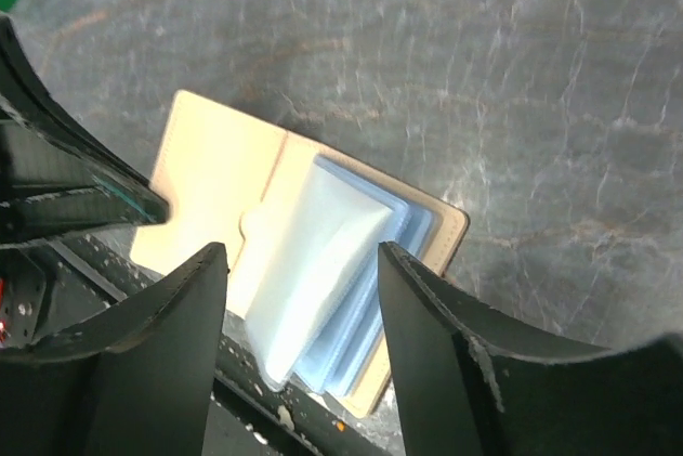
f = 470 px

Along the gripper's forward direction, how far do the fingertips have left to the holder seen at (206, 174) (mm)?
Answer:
82 millimeters.
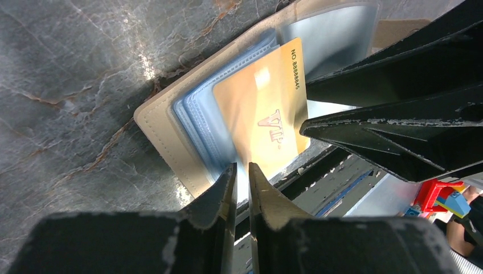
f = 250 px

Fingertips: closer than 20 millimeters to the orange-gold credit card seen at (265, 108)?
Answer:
No.
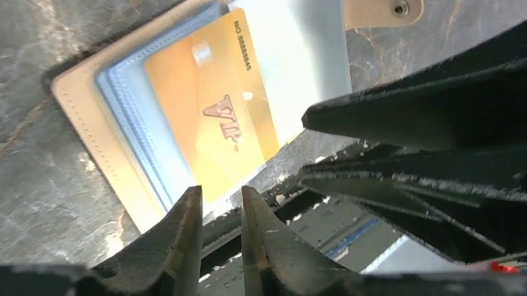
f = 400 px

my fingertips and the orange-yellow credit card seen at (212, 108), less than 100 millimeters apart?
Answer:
Yes.
